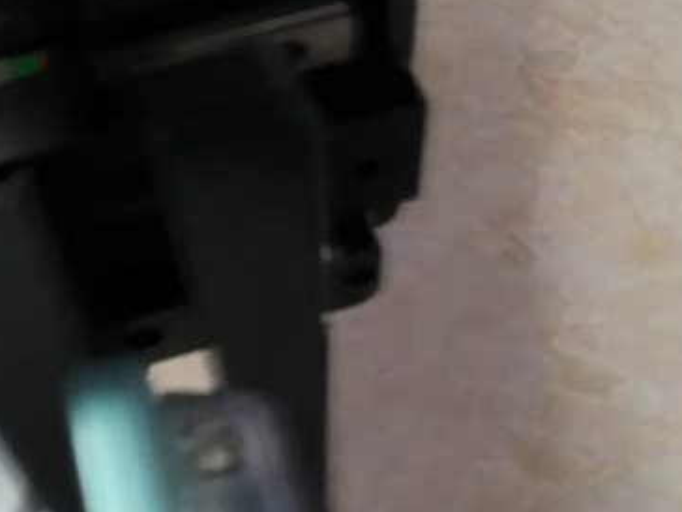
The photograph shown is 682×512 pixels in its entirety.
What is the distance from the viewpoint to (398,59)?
147 mm

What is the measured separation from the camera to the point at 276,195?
0.12 m

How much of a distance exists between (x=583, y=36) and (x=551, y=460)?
0.863 ft

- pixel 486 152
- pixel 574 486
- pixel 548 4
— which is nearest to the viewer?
pixel 574 486

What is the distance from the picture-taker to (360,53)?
5.71 inches

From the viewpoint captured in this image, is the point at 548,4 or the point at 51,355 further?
the point at 548,4

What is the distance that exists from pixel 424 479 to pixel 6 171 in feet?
0.60

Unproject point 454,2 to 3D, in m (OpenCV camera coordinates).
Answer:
(0.061, -0.135, 0.502)

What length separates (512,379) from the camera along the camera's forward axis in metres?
0.30

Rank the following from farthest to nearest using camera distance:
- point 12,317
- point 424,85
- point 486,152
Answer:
point 424,85 > point 486,152 > point 12,317

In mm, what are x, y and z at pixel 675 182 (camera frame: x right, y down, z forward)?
(133, -29, 371)

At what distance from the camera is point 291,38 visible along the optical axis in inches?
5.39

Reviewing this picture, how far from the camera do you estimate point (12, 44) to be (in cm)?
12.8

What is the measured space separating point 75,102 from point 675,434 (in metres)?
0.22

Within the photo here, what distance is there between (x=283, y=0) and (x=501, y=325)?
7.83 inches

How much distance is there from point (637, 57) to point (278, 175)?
1.221ft

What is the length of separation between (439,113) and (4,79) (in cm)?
30.9

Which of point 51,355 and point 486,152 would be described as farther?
point 486,152

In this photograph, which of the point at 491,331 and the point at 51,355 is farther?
the point at 491,331

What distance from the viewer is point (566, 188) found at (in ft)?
1.22

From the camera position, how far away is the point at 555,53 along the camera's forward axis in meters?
0.45

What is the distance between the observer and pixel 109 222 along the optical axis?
0.436 feet

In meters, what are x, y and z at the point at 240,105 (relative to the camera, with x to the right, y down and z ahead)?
(-0.013, -0.019, 0.119)
